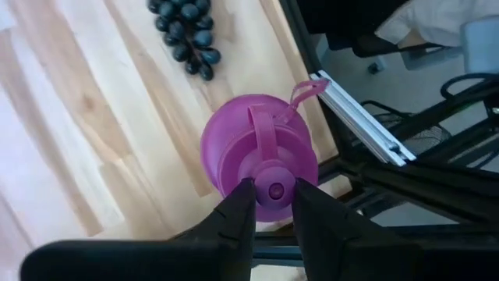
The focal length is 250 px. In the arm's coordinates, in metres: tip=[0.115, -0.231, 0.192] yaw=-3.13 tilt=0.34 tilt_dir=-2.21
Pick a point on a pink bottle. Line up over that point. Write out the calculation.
Pink bottle: pixel (255, 139)
Spot straight below the gripper: (274, 186)
Gap right in the picture ≈ -0.007 m
Gap up in the picture ≈ 0.020 m
Picture right, in the arm's axes = (cos(yaw), sin(yaw)) = (cos(-3.13), sin(-3.13)) = (-1.000, -0.012)
Picture up, in the arm's axes = (-sin(yaw), cos(yaw)) = (0.012, -1.000)
Move = gap right × picture right + gap up × picture up = -0.007 × (-1.000, -0.012) + 0.020 × (0.012, -1.000) = (0.007, -0.020) m
New position = tip + move = (0.115, -0.231) + (0.007, -0.020) = (0.122, -0.251) m
Length of the move = √(0.007² + (-0.020)²) = 0.021 m
Lined up before the move (within 0.02 m)? 0.021 ≥ 0.02, so no
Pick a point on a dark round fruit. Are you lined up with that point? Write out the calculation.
Dark round fruit: pixel (189, 12)
Spot straight below the gripper: (274, 186)
Gap right in the picture ≈ -0.038 m
Gap up in the picture ≈ 0.136 m
Picture right, in the arm's axes = (cos(yaw), sin(yaw)) = (cos(-3.13), sin(-3.13)) = (-1.000, -0.012)
Picture up, in the arm's axes = (-sin(yaw), cos(yaw)) = (0.012, -1.000)
Move = gap right × picture right + gap up × picture up = -0.038 × (-1.000, -0.012) + 0.136 × (0.012, -1.000) = (0.040, -0.136) m
New position = tip + move = (0.115, -0.231) + (0.040, -0.136) = (0.155, -0.367) m
Length of the move = √(0.040² + (-0.136)²) = 0.142 m
Lined up (within 0.02 m)? 0.142 ≥ 0.02, so no
